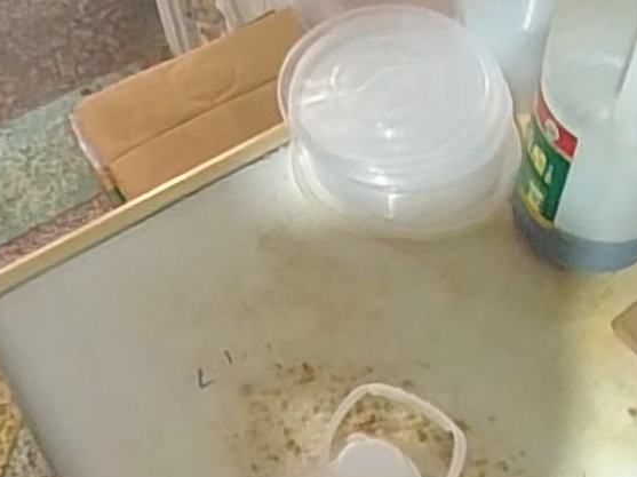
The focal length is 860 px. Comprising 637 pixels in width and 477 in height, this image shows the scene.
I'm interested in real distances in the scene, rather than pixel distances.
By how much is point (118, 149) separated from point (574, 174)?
783 millimetres

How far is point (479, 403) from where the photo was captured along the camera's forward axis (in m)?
0.591

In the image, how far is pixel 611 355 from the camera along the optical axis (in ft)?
1.968

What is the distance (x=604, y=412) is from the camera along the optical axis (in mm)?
581

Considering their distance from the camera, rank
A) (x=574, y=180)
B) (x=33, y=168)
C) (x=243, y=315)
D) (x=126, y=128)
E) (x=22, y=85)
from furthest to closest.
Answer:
(x=22, y=85) → (x=33, y=168) → (x=126, y=128) → (x=243, y=315) → (x=574, y=180)

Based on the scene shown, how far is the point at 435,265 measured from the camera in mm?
644

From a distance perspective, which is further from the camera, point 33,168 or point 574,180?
point 33,168

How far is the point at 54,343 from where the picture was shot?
640 mm

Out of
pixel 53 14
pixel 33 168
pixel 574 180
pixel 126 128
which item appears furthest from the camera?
pixel 53 14

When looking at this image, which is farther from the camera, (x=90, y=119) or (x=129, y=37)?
(x=129, y=37)

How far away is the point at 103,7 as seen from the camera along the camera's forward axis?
2437 mm

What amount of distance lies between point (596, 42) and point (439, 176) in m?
0.158

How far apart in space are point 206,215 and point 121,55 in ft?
5.323

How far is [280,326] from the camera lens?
62.5cm

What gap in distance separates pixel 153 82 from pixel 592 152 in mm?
812

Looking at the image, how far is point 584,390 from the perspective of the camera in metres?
0.589

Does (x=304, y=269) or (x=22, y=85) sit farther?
(x=22, y=85)

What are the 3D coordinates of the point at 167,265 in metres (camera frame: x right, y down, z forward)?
(-0.115, 0.021, 0.664)

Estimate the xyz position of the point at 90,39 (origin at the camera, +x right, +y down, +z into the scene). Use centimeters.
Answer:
(-60.8, -53.2, 233.1)

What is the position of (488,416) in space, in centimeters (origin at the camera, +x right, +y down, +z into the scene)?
(11.7, 12.2, 58.6)

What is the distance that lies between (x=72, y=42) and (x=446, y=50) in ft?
6.314

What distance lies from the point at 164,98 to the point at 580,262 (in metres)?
0.738

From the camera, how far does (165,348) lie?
626mm
